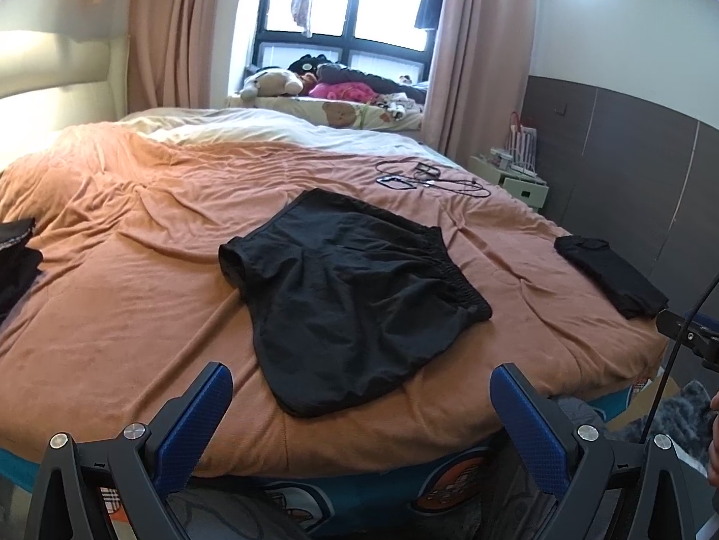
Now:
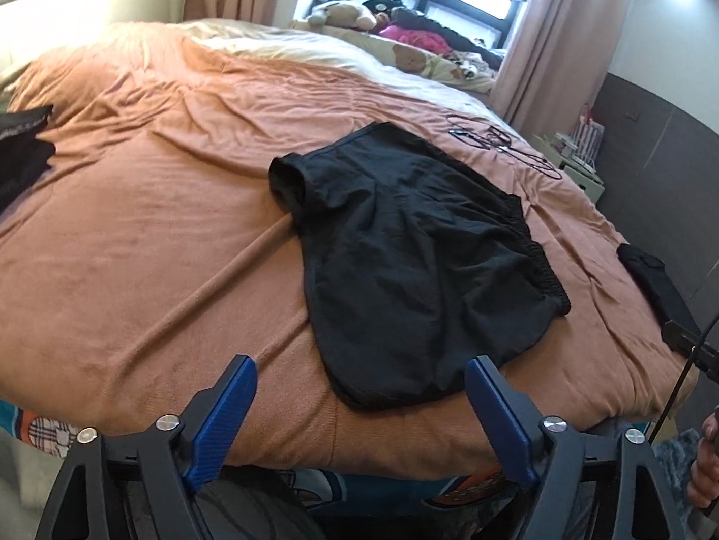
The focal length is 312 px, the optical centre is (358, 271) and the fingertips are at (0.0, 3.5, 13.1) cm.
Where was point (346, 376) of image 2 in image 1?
[286, 395]
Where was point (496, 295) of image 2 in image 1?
[412, 317]
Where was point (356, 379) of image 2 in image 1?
[293, 396]
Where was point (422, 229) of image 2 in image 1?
[341, 279]
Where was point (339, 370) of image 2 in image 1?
[281, 392]
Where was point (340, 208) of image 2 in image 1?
[275, 276]
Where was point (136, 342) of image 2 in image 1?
[139, 396]
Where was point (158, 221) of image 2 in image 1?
[140, 309]
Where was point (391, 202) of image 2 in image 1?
[317, 262]
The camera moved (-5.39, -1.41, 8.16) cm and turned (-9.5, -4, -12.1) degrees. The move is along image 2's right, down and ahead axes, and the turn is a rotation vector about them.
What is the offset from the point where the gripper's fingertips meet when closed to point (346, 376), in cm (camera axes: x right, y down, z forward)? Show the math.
Same point in image 1: (286, 395)
Lens distortion: too large to triangulate
Depth by eye ≈ 18.9 cm
Right of the camera ≈ -0.8 cm
Down from the camera ≈ 6.6 cm
Offset = (right, down, depth) − fingertips = (-0.8, 6.6, 18.9) − (0.0, 3.5, 13.1) = (-0.8, 3.1, 5.8) cm
Between the fingers? no
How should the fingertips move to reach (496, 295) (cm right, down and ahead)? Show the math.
Same point in image 1: (412, 317)
Lens distortion: too large to triangulate
Depth by eye ≈ 27.4 cm
Right of the camera ≈ 13.1 cm
Down from the camera ≈ 2.2 cm
Offset = (right, down, depth) − fingertips = (13.1, 2.2, 27.4) − (0.0, 3.5, 13.1) = (13.1, -1.3, 14.3) cm
Between the fingers? no
